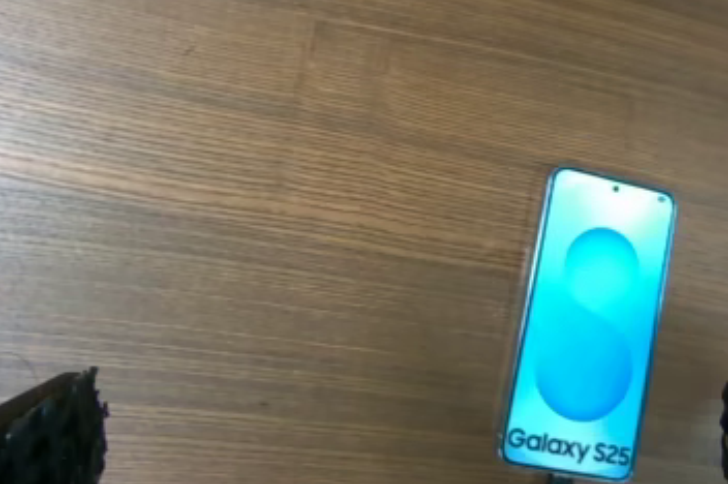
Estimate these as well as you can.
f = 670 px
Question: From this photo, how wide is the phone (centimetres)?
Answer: 6.9 cm

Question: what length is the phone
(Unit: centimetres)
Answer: 14.5 cm

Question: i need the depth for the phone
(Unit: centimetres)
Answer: 32.6 cm

